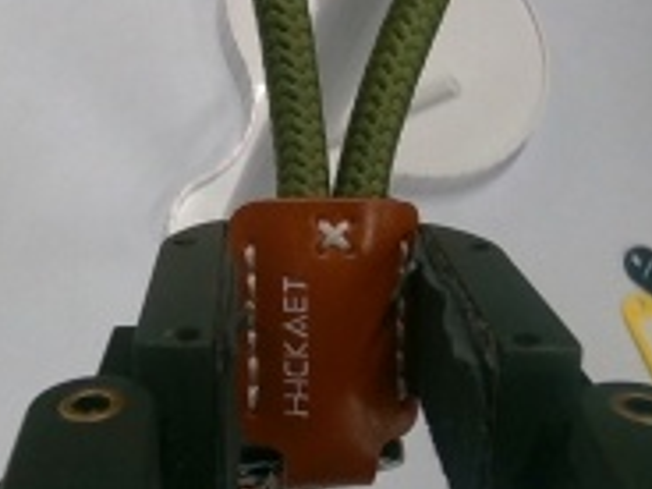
Query: Checking: how far is the surface at (483, 278) from the surface at (352, 221)? A rough figure will do. Don't use digits.
Result: two centimetres
Query: Compute the norm of the vector from the surface at (473, 178) to the surface at (611, 12). A rough figure will do. Don't use digits.
Result: sixteen centimetres
Query: Distance of the surface at (352, 221) from the lens? A rough figure will do. Don't use digits.
Result: ten centimetres
Query: Measure the straight-line distance from the surface at (253, 129) to the surface at (451, 292). A rough figure will do. Don't use digits.
Result: twenty-five centimetres
Query: What's the depth of the surface at (451, 292) in this frame? A rough figure will do. Don't use digits.
Result: nine centimetres
Query: Please tell me whether the surface at (473, 178) or the surface at (483, 278) is farther from the camera.
Result: the surface at (473, 178)
Query: At what distance from the camera does the surface at (611, 12) appear? A rough figure will do. Don't use digits.
Result: forty-six centimetres
Query: So how far away from us is the surface at (58, 72) in this picture? A rough figure will do. Don't use digits.
Result: thirty-three centimetres
